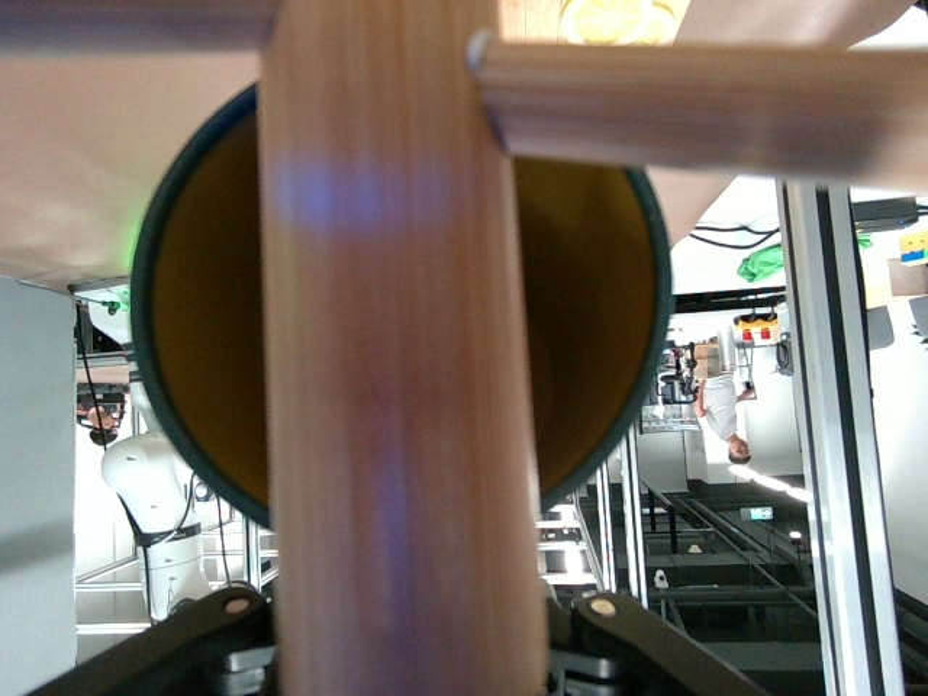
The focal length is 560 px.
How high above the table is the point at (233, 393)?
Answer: It's 25.7 centimeters up.
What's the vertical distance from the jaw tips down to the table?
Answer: The tips are 30.9 centimeters up.
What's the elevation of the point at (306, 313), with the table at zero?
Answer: Its height is 24.9 centimeters.
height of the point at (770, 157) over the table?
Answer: Its height is 23.2 centimeters.
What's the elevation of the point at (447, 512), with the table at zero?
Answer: It's 27.5 centimeters up.
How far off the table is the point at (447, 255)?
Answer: Its height is 24.3 centimeters.
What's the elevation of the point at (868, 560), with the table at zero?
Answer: It's 40.1 centimeters up.
